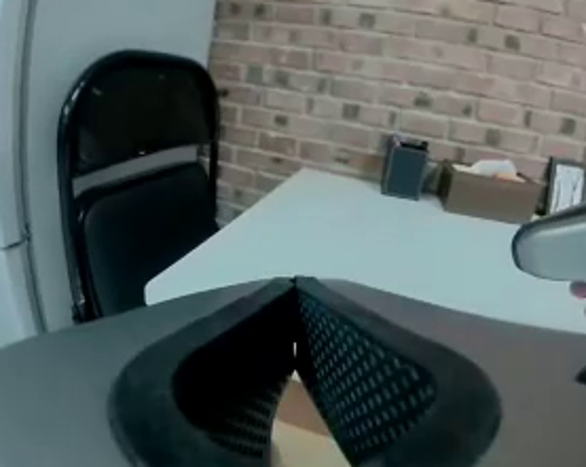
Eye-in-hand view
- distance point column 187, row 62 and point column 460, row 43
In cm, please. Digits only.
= 64.0
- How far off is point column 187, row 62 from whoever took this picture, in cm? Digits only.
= 57.6
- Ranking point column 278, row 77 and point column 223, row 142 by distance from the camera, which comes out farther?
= point column 223, row 142
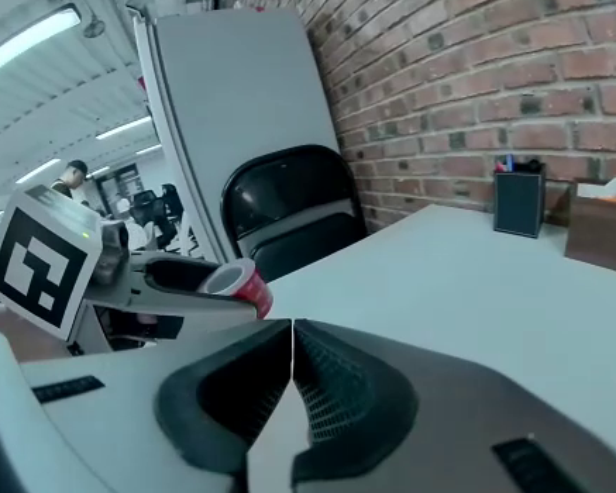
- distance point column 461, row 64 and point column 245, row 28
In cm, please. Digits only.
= 62.2
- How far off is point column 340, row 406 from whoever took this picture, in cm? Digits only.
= 7.4
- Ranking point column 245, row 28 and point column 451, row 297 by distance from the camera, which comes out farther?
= point column 245, row 28
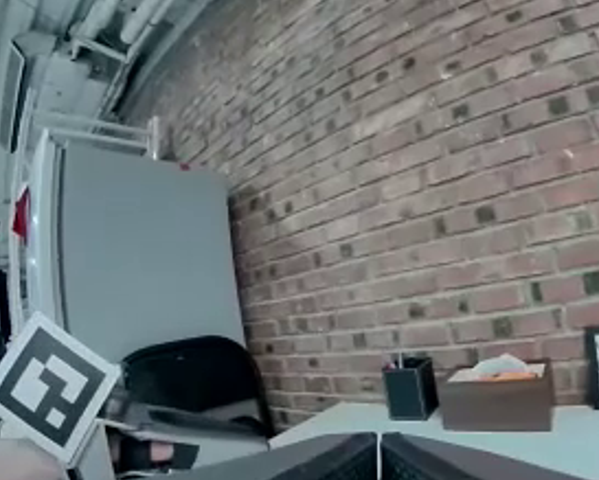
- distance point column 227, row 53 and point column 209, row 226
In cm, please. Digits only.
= 79.6
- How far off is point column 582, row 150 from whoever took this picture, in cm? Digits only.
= 46.8
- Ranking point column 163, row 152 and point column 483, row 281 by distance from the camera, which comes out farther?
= point column 163, row 152
